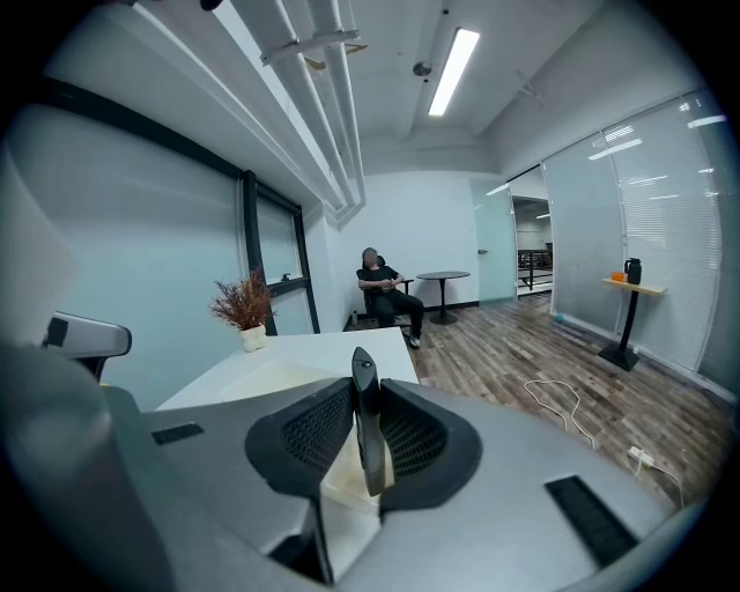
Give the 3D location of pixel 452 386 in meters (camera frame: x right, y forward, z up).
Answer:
(0.673, 1.242, -0.754)

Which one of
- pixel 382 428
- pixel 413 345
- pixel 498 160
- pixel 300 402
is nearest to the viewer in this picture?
pixel 300 402

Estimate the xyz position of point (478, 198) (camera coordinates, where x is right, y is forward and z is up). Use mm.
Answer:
(1963, 2633, 1736)

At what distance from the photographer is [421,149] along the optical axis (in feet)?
8.387

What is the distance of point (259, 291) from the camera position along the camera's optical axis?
550 mm

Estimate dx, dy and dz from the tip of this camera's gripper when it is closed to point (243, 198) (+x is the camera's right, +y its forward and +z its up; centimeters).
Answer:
(-89.4, 88.6, 73.7)

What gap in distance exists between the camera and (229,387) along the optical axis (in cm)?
19.1

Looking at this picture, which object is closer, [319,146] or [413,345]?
[319,146]

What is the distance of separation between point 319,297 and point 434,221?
88.96 inches

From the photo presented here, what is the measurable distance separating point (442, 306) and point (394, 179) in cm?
229.9

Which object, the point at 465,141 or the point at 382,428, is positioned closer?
the point at 382,428

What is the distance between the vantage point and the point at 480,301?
2.939 metres

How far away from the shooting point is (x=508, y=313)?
244.0 centimetres

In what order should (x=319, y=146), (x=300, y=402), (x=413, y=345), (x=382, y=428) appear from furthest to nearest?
1. (x=413, y=345)
2. (x=319, y=146)
3. (x=382, y=428)
4. (x=300, y=402)

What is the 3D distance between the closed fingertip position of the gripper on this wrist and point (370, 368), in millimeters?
10

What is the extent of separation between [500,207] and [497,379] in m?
3.053

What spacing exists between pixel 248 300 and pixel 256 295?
33mm

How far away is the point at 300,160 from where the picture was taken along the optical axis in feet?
4.311

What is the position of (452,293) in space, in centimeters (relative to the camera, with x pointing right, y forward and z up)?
(148.8, 295.7, 1.6)

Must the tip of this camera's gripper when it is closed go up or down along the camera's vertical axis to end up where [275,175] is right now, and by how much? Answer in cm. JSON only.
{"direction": "up", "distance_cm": 98.9}

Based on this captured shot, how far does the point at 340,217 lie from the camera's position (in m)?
2.897

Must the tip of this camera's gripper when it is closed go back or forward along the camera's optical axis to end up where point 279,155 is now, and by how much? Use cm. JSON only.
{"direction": "forward", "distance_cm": 81.9}

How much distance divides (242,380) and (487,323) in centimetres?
281.9

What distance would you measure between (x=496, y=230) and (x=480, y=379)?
276.3 centimetres

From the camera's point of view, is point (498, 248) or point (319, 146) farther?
point (498, 248)

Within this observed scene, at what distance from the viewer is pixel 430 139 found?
2.492 metres

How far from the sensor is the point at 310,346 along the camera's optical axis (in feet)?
1.855
